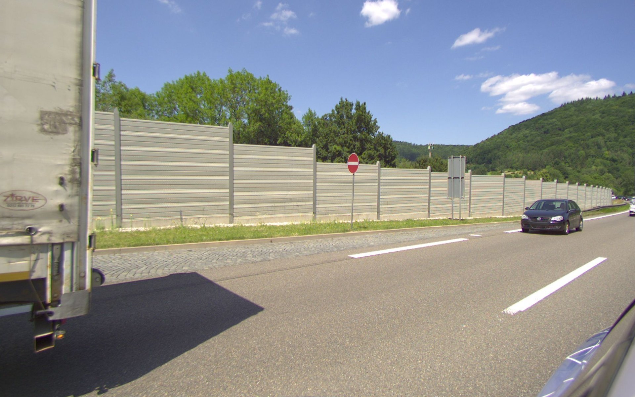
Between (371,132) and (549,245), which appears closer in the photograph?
(549,245)

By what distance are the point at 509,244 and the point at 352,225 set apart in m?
5.53

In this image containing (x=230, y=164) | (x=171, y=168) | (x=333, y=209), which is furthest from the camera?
(x=333, y=209)

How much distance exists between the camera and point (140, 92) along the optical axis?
8.53 feet

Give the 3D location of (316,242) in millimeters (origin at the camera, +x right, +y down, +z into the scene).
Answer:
(105, 1439, 10179)

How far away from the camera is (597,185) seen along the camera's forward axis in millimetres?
42252

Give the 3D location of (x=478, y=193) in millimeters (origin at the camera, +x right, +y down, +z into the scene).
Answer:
(11031, -64, 21950)

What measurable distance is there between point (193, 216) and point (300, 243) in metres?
5.16

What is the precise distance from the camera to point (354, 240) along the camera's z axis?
10896mm

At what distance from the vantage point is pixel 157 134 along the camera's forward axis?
1206cm

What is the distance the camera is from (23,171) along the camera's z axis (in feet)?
7.03

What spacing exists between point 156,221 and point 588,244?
14.6 meters

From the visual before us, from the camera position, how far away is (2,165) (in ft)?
6.79

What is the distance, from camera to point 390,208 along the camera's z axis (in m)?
18.0

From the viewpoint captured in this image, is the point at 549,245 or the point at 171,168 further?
the point at 171,168

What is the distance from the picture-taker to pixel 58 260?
7.04 meters

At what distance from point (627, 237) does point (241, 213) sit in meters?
14.6

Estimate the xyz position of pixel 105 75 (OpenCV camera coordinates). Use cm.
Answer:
(-154, -84, 243)

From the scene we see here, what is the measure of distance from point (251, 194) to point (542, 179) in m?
26.5

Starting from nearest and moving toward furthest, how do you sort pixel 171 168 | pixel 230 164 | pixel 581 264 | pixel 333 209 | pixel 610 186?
pixel 581 264
pixel 171 168
pixel 230 164
pixel 333 209
pixel 610 186

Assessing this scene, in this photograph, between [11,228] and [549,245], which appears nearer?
[11,228]

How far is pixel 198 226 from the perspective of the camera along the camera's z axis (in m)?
12.6

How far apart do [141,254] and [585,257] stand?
10650 mm
